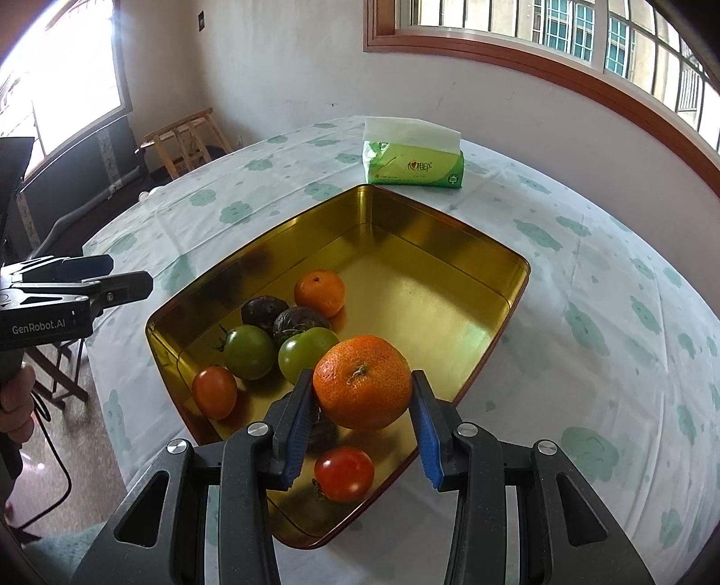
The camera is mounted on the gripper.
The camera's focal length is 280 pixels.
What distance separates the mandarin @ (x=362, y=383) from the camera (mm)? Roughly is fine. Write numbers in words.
Ninety-seven millimetres
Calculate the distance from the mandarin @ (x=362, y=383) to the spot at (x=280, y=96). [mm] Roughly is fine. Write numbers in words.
One thousand six hundred seven millimetres
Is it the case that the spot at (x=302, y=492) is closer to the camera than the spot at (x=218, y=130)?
Yes
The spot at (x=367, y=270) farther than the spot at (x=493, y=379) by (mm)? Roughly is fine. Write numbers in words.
Sixty-seven millimetres
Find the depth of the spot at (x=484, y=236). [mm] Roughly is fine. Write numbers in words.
Two hundred two millimetres
